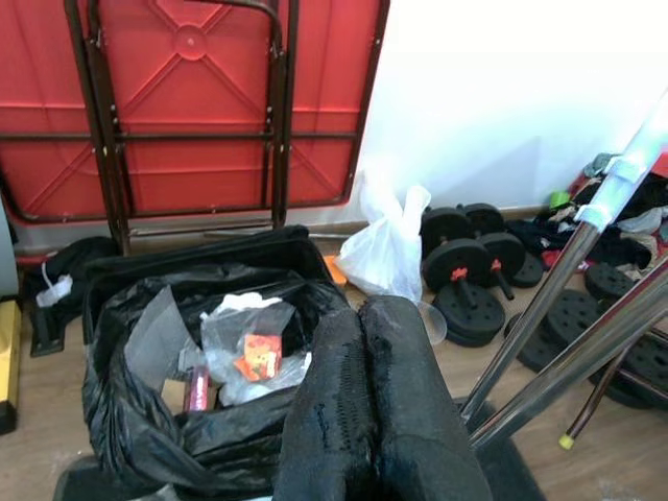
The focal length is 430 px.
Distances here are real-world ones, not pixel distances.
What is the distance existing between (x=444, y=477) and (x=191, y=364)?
793mm

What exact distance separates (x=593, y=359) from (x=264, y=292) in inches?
25.93

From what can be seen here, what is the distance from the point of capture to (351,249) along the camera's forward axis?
3.852 ft

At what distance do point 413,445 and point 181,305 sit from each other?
79.7 centimetres

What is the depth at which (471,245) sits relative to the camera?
115.0 cm

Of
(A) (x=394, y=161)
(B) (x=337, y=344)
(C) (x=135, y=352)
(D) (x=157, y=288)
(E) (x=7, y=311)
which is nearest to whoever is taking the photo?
(B) (x=337, y=344)

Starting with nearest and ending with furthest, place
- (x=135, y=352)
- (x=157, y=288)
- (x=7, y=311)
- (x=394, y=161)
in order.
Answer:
(x=135, y=352) → (x=157, y=288) → (x=7, y=311) → (x=394, y=161)

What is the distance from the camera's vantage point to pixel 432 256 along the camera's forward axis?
46.08 inches

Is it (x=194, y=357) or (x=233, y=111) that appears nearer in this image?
(x=194, y=357)

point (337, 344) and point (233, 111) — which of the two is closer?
point (337, 344)

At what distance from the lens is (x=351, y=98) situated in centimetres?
101.5

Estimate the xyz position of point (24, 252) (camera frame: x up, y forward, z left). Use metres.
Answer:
(-0.007, 1.024, 0.774)

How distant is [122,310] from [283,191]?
0.465m

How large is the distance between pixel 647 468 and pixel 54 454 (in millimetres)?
1236

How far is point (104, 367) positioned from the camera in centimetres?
64.0

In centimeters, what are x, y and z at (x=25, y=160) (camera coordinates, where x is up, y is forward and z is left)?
(18.2, 85.1, 64.1)

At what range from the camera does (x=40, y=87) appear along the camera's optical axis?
0.783 m

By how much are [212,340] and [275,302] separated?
5.42 inches

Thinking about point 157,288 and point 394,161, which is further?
point 394,161

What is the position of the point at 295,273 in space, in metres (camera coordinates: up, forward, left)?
(-0.053, 0.899, 0.092)

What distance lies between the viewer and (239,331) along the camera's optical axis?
80.9cm

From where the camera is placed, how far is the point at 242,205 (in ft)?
3.558

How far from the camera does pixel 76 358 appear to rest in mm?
925
